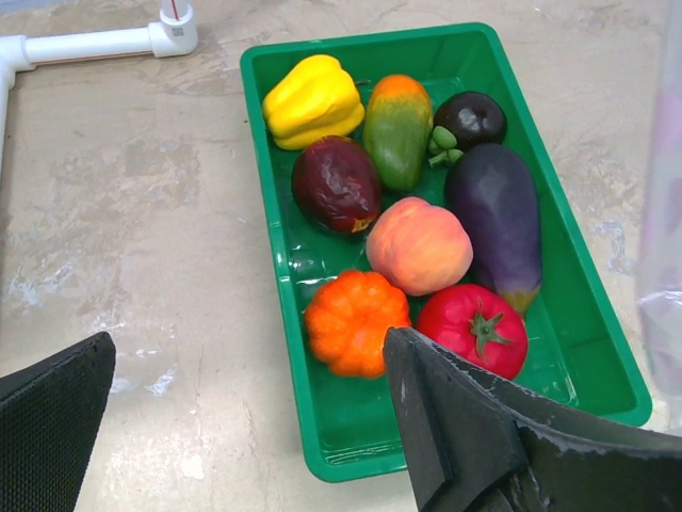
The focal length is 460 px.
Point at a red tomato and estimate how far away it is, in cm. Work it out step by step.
Location: (470, 320)
Edges: (429, 299), (526, 351)
Apparent span = sqrt((526 - 429)^2 + (351 - 299)^2) = 110 px
Physical span ≈ 7.6 cm
Depth = focal length * physical span / apparent span = 460 * 7.6 / 110 = 31.8 cm
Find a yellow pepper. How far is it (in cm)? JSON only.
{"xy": [312, 107], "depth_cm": 40.0}
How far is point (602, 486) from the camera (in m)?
0.051
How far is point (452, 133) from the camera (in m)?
0.407
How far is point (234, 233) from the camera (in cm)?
42.6
